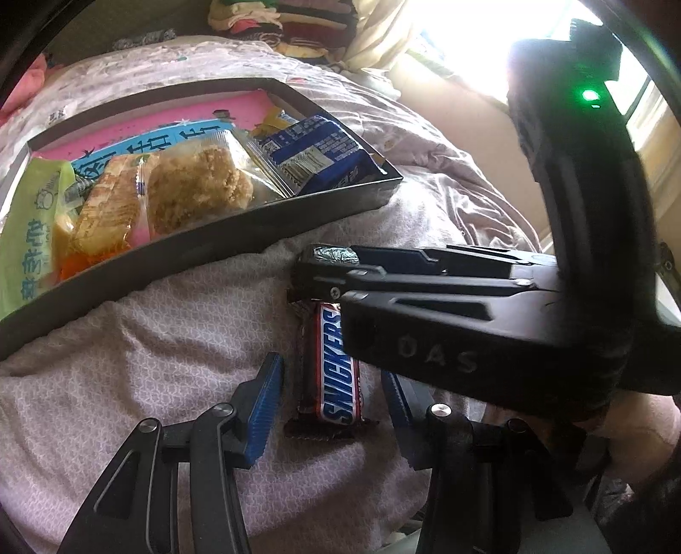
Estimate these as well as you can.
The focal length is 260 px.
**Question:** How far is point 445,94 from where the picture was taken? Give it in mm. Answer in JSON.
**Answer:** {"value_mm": 1186}

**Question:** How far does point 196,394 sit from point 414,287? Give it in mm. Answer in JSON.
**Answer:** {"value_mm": 94}

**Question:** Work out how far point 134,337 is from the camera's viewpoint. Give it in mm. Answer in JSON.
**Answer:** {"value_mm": 87}

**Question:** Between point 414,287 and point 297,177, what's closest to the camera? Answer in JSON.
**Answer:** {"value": "point 414,287"}

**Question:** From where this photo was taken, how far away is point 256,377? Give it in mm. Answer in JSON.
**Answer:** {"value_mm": 99}

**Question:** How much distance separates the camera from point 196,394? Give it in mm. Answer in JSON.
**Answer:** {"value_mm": 93}

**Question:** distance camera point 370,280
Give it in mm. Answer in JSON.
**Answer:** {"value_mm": 90}

